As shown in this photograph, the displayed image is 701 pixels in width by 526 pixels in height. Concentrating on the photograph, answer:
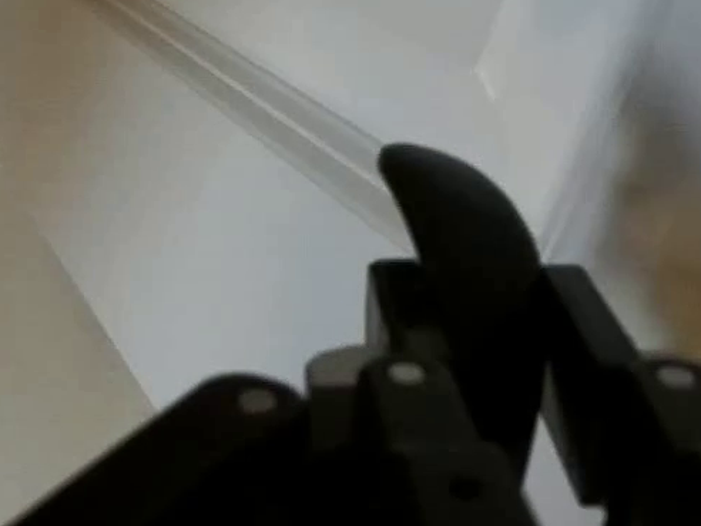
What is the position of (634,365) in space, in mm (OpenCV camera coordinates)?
(36, 13, 136)

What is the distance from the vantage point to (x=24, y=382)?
85.0 cm

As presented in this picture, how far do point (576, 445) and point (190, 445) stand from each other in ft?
0.211

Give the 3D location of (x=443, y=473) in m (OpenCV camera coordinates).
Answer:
(0.009, 0.020, 0.101)

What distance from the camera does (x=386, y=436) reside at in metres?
0.111

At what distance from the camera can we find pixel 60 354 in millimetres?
779

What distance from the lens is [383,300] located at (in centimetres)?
15.4

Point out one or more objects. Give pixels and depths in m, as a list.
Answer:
- curved dark lever (460, 225): 0.165 m

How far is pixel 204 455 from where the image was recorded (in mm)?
109

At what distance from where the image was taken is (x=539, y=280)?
0.539 ft

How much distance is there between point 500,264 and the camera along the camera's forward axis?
16.2cm

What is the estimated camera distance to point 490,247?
0.164 meters
